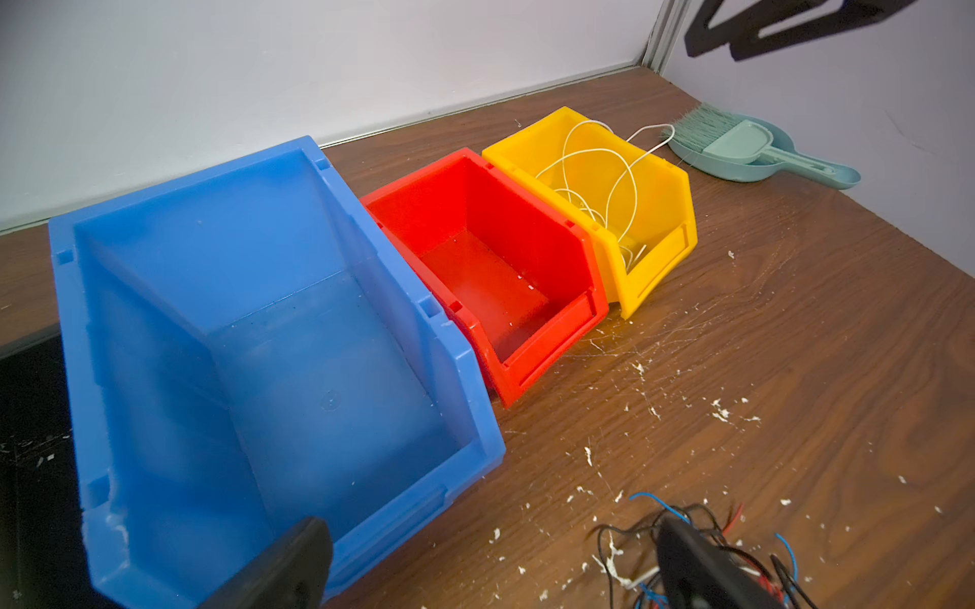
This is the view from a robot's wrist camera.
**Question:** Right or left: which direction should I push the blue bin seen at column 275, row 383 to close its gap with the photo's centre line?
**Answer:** right

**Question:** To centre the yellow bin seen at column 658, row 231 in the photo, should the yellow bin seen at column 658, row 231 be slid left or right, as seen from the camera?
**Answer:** left

